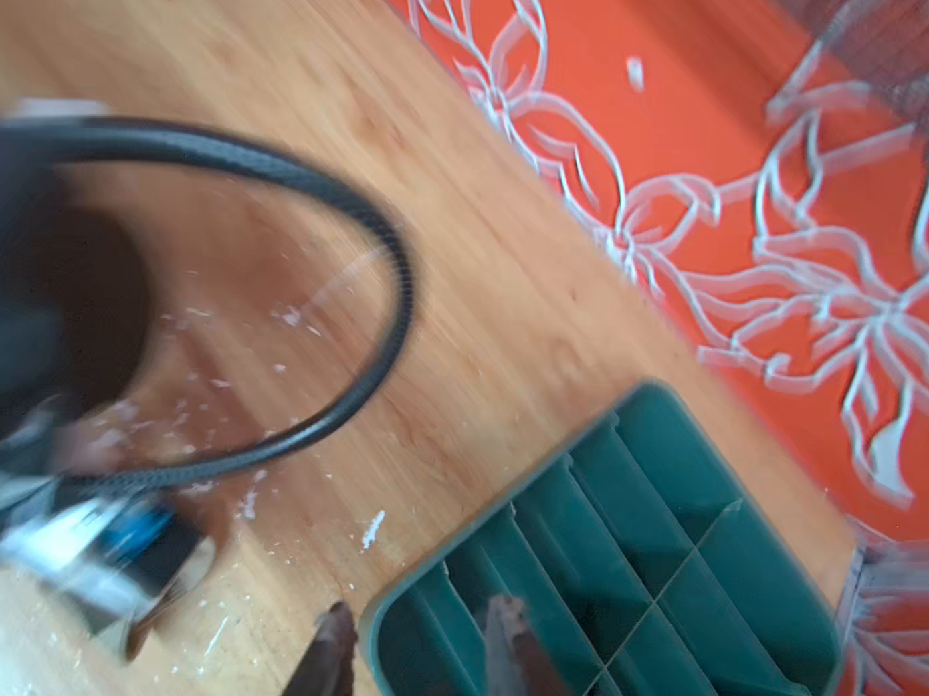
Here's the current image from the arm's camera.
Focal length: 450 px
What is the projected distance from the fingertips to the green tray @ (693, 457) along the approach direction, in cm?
24
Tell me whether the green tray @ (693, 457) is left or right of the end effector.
right
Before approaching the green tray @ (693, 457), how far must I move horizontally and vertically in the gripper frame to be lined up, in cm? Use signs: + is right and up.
[23, -14]
